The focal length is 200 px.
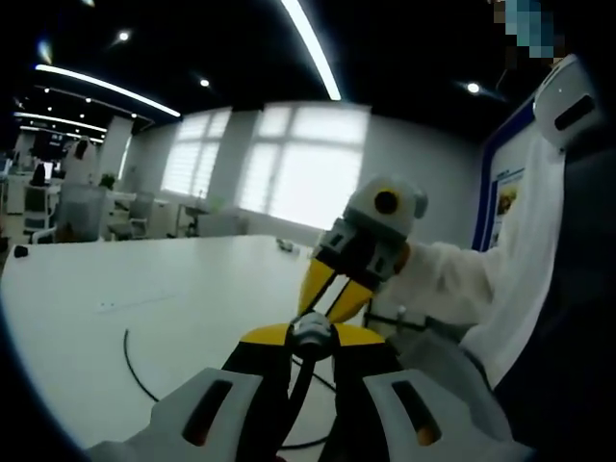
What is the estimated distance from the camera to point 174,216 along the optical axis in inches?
120.95

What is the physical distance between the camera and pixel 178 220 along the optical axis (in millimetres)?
2830

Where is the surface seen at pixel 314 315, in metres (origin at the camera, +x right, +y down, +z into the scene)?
(0.002, 0.049, 0.111)

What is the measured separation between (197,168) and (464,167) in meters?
4.047

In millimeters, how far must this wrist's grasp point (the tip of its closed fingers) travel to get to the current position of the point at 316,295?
28

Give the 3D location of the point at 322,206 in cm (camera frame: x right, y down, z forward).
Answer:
(15.4, -30.9, 247.4)

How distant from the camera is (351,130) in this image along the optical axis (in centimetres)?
232.5

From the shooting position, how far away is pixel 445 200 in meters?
2.000

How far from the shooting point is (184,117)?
320.4cm

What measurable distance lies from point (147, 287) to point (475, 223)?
9.573ft

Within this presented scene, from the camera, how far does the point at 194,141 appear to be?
10.119 feet

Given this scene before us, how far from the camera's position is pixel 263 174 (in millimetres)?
2693

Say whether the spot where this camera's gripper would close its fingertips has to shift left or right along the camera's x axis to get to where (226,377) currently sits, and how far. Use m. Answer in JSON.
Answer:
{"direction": "left", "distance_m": 0.031}

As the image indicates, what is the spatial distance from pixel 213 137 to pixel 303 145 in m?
1.719

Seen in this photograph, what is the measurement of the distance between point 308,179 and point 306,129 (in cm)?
71.7

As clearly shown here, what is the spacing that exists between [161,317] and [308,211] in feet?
7.279

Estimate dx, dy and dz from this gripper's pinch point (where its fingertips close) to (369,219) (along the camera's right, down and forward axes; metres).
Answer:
(0.058, -0.071, 0.091)

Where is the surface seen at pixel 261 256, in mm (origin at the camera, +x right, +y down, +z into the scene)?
(-318, 161, 1289)

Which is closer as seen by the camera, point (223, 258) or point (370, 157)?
point (223, 258)

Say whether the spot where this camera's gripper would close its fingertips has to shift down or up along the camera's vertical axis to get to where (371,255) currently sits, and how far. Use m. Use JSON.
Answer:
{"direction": "up", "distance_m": 0.035}

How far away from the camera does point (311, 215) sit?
2518 mm

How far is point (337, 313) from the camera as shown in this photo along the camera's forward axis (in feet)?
0.419

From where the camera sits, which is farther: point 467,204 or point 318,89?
point 318,89

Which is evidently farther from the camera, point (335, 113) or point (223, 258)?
point (335, 113)

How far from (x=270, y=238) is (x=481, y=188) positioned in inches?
100.20

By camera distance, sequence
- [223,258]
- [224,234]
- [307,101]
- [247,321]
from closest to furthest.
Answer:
[247,321] < [223,258] < [224,234] < [307,101]

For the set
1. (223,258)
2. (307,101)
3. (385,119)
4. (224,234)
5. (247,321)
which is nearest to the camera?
(247,321)
